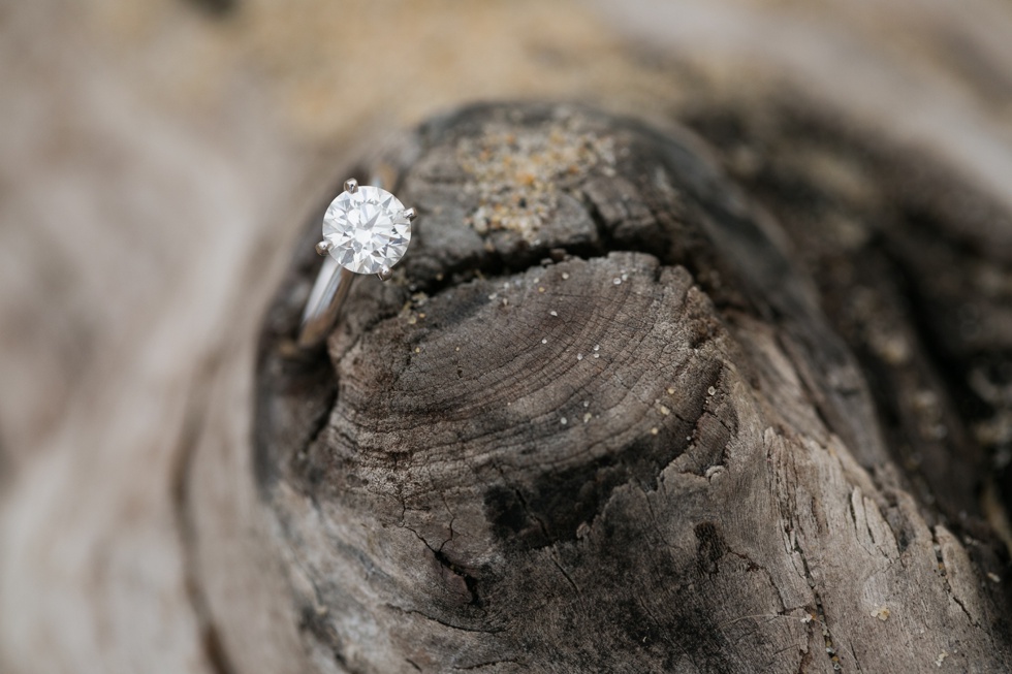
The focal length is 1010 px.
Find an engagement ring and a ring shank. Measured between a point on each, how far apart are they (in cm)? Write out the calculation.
Engagement ring: pixel (354, 251), depth ≈ 7.5 cm
Ring shank: pixel (324, 302), depth ≈ 8.0 cm
Offset in the image plane ≈ 0.5 cm
Depth offset = 8.0 - 7.5 = 0.5 cm
Total distance = √(offset in the image plane² + depth offset²) = √(0.5² + 0.5²) = 0.7 cm
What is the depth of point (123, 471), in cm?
10.8
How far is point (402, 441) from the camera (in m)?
0.074
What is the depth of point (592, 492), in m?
0.072
